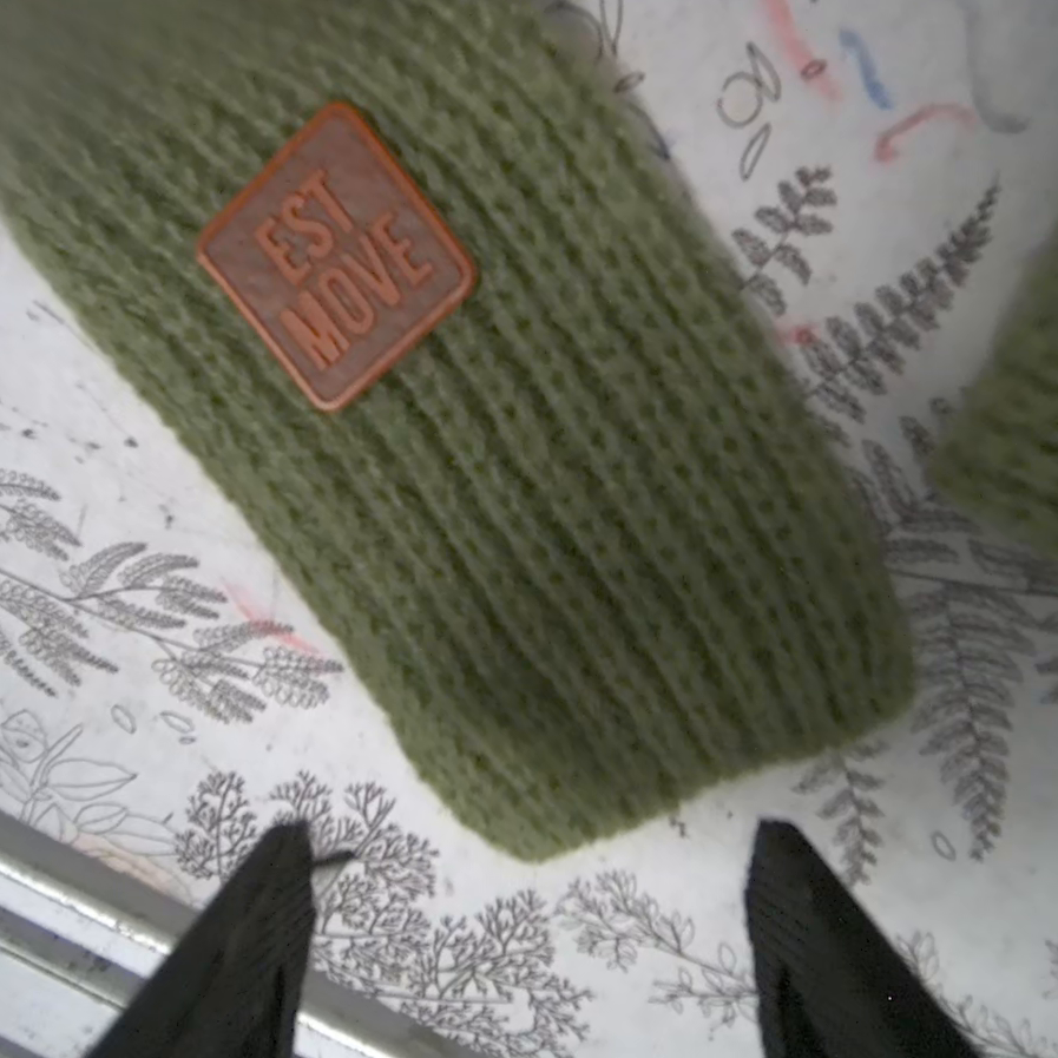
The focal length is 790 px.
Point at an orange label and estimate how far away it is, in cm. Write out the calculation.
Location: (337, 255)
Edges: (251, 324), (419, 189)
Span in the image = √((419 - 251)² + (324 - 189)²) = 216 px
Real span ≈ 3.1 cm
Depth = focal length × real span / span in the image = 790 × 3.1 / 216 = 11.3 cm
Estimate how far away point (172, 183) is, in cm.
11.4
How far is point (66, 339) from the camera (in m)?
0.13
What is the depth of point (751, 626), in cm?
11.9
